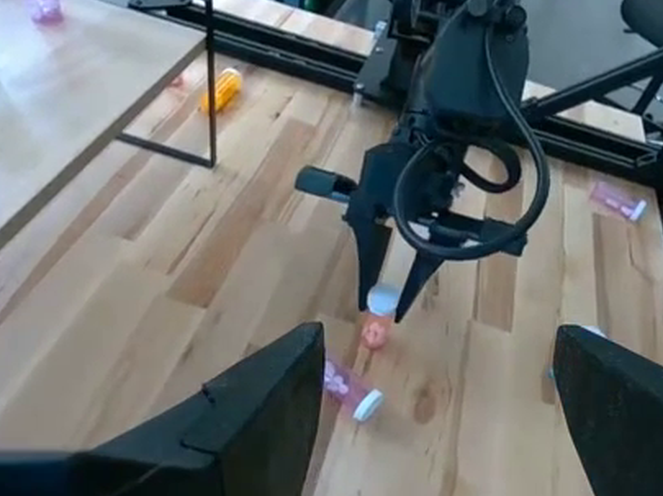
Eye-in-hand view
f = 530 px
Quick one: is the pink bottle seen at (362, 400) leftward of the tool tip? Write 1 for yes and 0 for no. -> 1
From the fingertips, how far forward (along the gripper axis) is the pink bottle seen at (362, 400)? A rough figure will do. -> 27 centimetres.
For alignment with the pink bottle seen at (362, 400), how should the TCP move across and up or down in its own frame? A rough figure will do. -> 4 centimetres to the left; 20 centimetres down.
